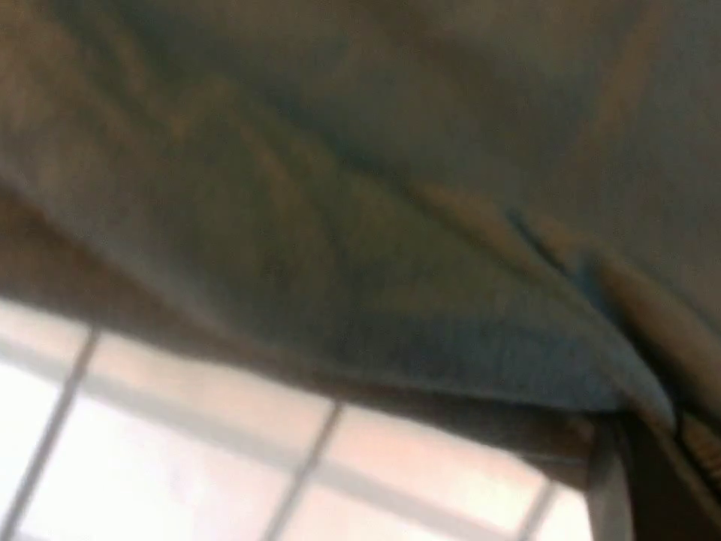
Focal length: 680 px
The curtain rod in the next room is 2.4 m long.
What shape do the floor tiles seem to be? Square or rectangular
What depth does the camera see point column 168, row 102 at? around 5.0 in
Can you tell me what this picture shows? A blurry close-up of draped, dark grey-brown fabric with folds, above a pale surface crossed by grey lines.
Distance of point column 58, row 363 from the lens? around 5.6 in
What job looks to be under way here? It looks like a piece of cloth is being handled, though the exact task isn't clear.
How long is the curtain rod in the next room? 2.4 m
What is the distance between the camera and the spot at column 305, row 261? around 5.1 in
